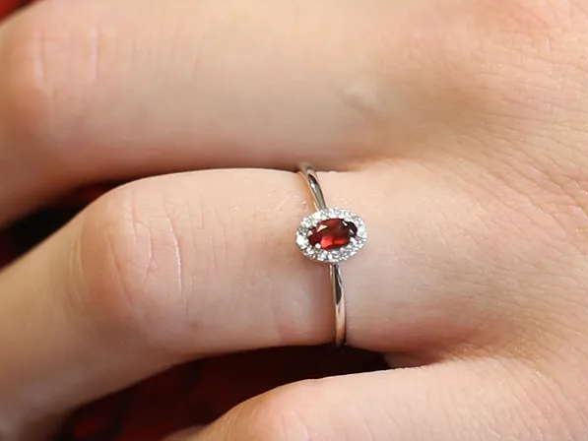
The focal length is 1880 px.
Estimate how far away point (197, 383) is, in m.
0.195
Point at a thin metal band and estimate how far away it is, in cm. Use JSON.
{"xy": [333, 268], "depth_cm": 18.3}
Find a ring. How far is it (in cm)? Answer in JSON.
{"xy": [329, 244], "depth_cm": 18.3}
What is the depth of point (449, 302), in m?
0.185
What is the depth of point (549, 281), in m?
0.185
